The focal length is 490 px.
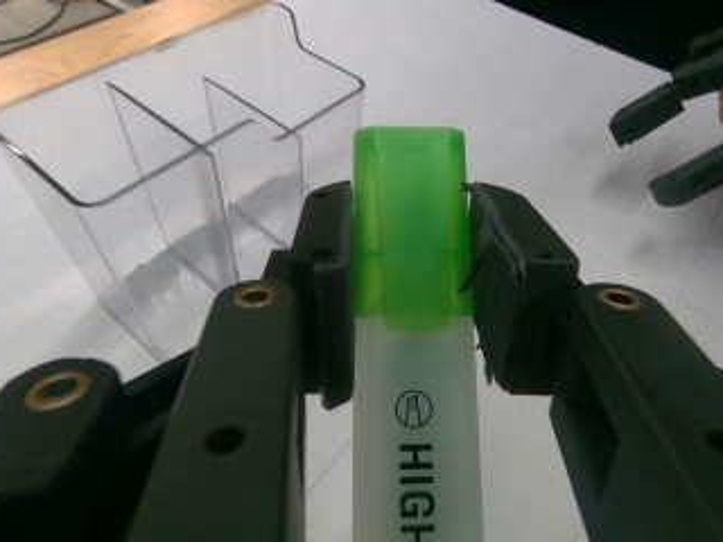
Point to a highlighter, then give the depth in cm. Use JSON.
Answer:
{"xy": [414, 339], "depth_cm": 9.4}

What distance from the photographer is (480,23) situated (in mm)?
450

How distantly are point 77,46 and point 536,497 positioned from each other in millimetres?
467

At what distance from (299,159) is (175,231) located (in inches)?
2.38

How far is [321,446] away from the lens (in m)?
0.203

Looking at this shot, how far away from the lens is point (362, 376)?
0.096 m

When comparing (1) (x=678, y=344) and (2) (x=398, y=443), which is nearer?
(1) (x=678, y=344)

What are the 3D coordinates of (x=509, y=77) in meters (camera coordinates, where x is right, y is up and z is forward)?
(0.121, 0.158, 0.396)

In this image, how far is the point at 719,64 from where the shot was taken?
0.890 feet

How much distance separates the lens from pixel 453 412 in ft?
0.300

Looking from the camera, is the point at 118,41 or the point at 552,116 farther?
the point at 118,41

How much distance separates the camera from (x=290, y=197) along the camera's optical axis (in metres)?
0.225

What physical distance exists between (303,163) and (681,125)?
0.318m

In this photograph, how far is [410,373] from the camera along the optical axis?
94 millimetres

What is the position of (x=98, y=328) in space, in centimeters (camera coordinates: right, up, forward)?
(-12.2, -2.7, 23.0)

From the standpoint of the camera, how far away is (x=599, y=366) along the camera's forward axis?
0.217 ft

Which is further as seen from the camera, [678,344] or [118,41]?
[118,41]

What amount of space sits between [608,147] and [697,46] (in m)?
0.080
